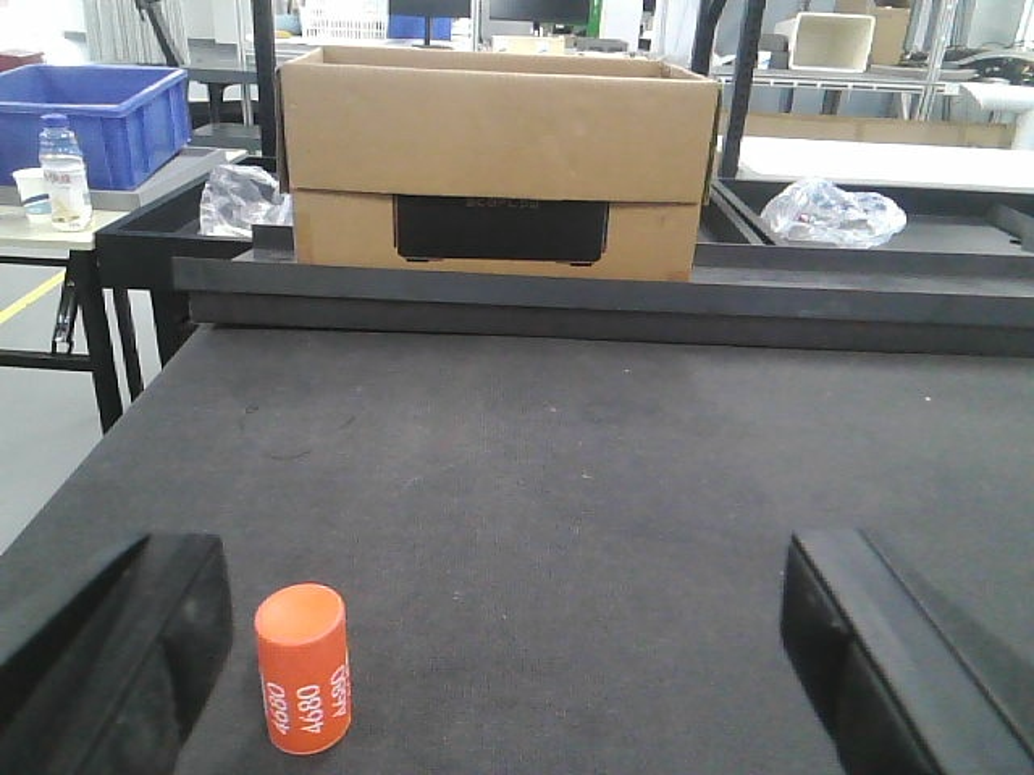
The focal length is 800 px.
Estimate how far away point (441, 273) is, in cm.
89.4
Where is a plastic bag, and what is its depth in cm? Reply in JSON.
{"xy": [831, 212], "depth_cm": 163.1}
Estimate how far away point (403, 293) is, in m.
0.903
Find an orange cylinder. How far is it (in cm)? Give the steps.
Position in the image: (304, 666)
Endpoints: (259, 672), (349, 665)
Apparent size = sqrt((349 - 259)^2 + (672 - 665)^2) = 90 px
Actual size: about 4.5 cm
Distance from the camera = focal length * actual size / apparent size = 800 * 4.5 / 90 = 40.0 cm
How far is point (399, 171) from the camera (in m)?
0.866
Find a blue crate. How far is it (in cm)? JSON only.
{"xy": [89, 115], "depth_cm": 140.3}
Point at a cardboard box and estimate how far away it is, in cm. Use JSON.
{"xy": [498, 162], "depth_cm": 86.5}
